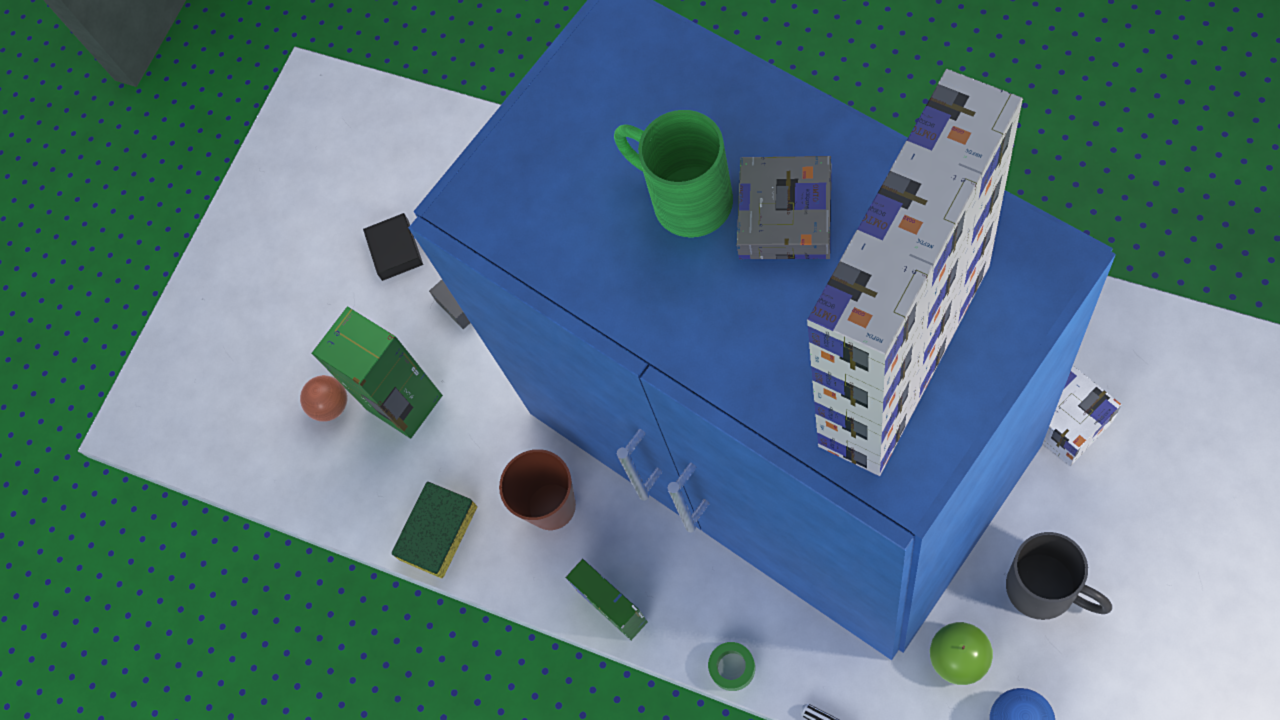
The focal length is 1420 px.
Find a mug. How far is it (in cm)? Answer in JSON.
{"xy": [1051, 578], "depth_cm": 155.6}
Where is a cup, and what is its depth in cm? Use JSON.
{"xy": [538, 489], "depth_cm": 167.8}
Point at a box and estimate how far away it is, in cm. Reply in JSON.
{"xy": [392, 247], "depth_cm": 180.5}
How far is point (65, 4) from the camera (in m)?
2.514
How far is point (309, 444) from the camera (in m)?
1.746
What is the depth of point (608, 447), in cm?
155.8
